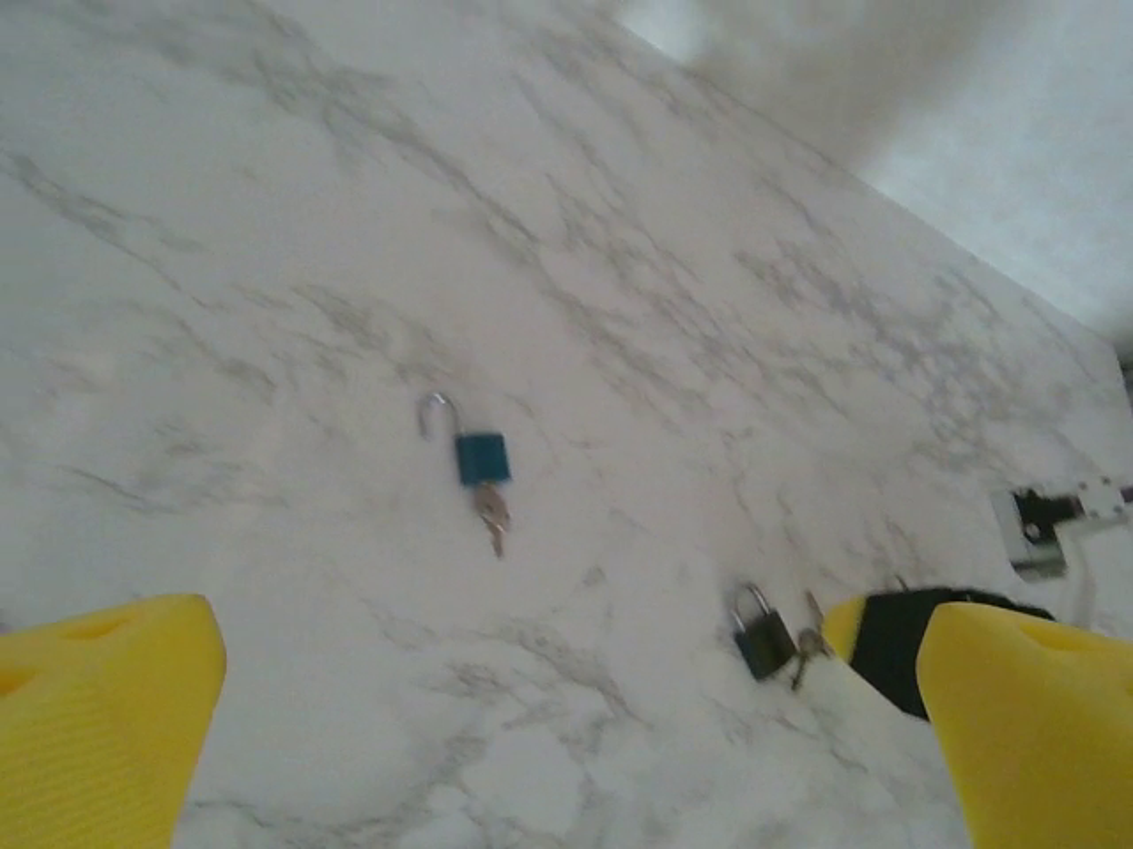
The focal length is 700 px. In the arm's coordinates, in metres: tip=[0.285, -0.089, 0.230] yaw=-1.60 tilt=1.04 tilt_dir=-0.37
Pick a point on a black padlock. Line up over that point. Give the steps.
Black padlock: pixel (765, 644)
Where the gripper would land: (290, 698)
Gap right in the picture: about 0.239 m
Gap up in the picture: about 0.037 m
Picture right, in the arm's axes = (cos(yaw), sin(yaw)) = (cos(-1.60), sin(-1.60)) = (-0.029, -1.000)
Picture up, in the arm's axes = (-sin(yaw), cos(yaw)) = (1.000, -0.029)
Move = gap right * picture right + gap up * picture up = 0.239 * (-0.029, -1.000) + 0.037 * (1.000, -0.029) = (0.030, -0.240) m
New position = tip + move = (0.285, -0.089) + (0.030, -0.240) = (0.315, -0.329) m
Distance to move = sqrt(0.030^2 + (-0.240)^2) = 0.242 m
Lined up already (within 0.02 m)? 0.242 >= 0.02, so no
